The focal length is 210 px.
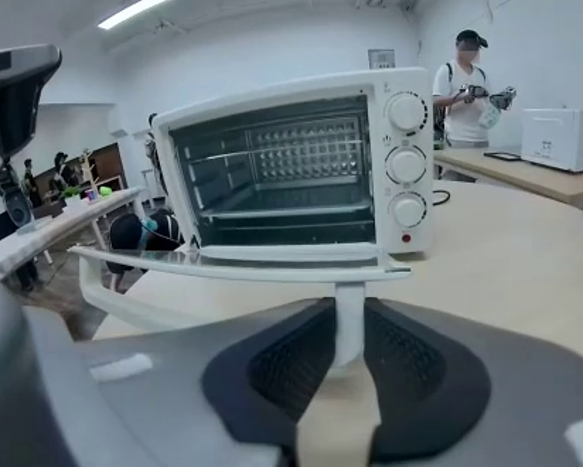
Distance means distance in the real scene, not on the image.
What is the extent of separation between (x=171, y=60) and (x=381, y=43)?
12.629 feet

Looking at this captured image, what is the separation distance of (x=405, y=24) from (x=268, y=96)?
4346mm

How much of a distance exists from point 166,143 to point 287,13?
4.05 meters

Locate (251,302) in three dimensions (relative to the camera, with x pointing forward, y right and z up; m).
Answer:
(0.317, -0.059, -0.099)

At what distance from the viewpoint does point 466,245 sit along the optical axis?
0.974 feet

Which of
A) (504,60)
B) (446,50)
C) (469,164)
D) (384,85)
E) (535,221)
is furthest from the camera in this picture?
(446,50)

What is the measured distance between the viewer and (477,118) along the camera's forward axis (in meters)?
1.01

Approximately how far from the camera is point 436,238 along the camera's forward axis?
34.1cm

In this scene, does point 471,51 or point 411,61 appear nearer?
point 471,51

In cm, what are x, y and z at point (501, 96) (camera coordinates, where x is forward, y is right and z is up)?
(73.6, 129.8, 83.3)

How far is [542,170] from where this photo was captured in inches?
18.50

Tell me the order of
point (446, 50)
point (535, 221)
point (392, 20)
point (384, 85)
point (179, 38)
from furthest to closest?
point (179, 38)
point (392, 20)
point (446, 50)
point (535, 221)
point (384, 85)

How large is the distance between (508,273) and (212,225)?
0.53 metres

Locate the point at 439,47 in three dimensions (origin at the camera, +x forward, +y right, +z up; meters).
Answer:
(1.838, 2.026, 2.690)

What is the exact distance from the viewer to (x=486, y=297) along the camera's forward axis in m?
0.20

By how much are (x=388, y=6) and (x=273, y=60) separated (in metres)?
2.29

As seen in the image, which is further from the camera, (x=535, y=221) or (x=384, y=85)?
(x=535, y=221)

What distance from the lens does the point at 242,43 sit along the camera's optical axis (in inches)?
111.18

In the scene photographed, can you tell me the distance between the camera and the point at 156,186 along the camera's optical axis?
3899 mm

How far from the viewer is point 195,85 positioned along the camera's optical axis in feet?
10.77

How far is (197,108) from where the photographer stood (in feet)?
0.94

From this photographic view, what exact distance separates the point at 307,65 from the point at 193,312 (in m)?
3.92

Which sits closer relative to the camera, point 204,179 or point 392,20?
point 204,179
